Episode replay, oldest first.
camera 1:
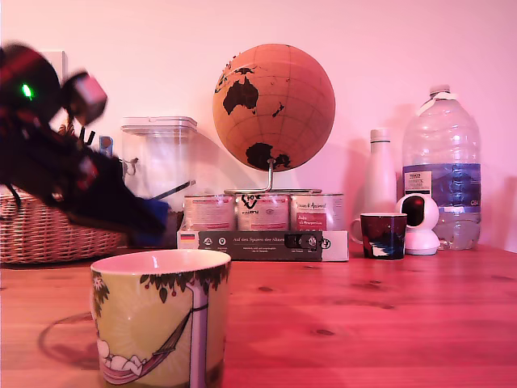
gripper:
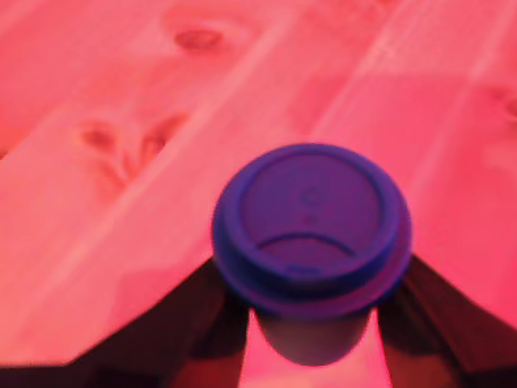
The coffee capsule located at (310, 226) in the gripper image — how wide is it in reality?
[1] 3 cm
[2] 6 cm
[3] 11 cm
1
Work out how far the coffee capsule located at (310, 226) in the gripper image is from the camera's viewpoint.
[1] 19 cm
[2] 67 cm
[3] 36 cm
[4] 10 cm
4
